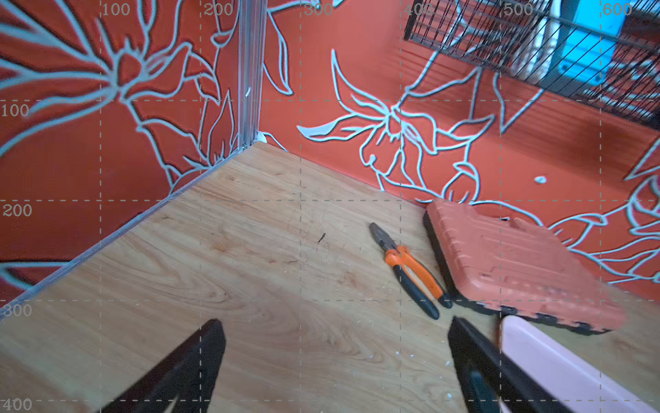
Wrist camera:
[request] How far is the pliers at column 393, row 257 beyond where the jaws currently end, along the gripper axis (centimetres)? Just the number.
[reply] 22.1
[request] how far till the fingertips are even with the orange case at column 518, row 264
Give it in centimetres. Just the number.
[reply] 21.9
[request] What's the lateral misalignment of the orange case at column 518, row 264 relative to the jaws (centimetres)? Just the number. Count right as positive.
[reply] 29.0
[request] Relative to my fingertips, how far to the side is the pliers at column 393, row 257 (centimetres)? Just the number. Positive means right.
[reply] 9.4
